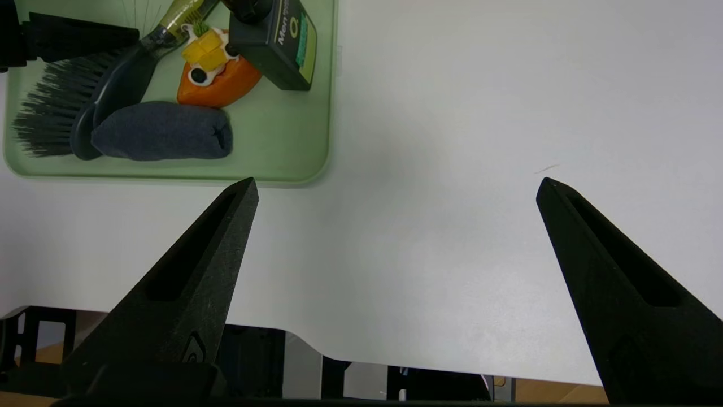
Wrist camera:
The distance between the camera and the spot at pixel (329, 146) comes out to 35.7 cm.
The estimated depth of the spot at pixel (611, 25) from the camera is 32.5 cm.
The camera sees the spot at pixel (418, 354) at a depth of 34.0 cm.
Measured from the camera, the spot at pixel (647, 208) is 31.4 cm away.
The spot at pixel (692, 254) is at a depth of 30.7 cm.
